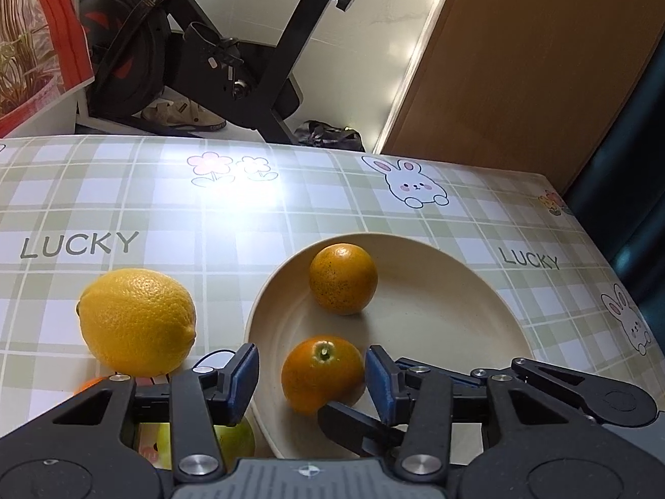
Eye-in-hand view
[request] Depth of the orange @ (x=343, y=279) from the viewer? [cm]
[reply] About 20.7 cm
[request] Let's figure out how wide the orange @ (x=343, y=279) is. [cm]
[reply] About 3.9 cm
[request] i need the depth for the green fruit @ (x=236, y=441)
[cm]
[reply] About 14.0 cm
[request] From this vantage point, how far off is the cream plate @ (x=431, y=311)? [cm]
[reply] About 25.0 cm
[request] Which is further off, the lemon @ (x=138, y=315) or the exercise bike @ (x=245, y=82)?
[reply] The exercise bike
